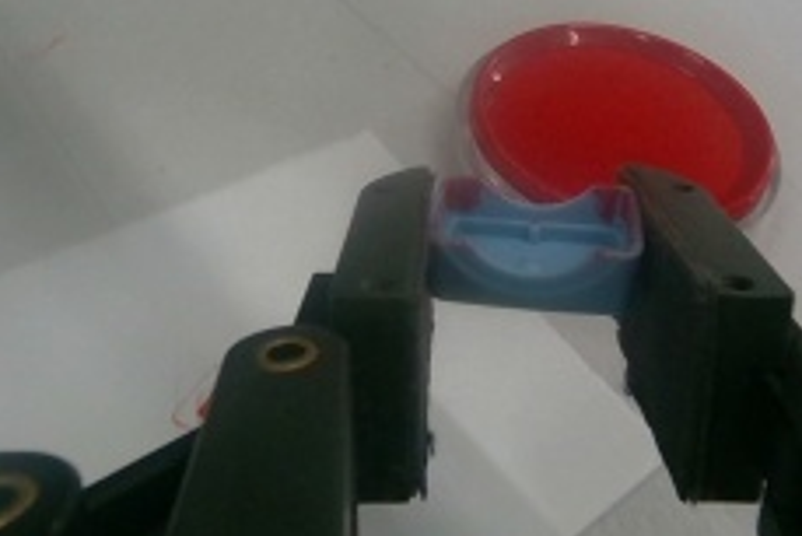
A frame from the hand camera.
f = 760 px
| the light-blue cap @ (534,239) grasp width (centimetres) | 1.1 |
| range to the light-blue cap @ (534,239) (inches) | 3.2 |
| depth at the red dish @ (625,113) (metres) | 0.191 |
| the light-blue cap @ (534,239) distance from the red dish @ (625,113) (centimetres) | 11.8 |
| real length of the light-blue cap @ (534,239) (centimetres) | 2.2 |
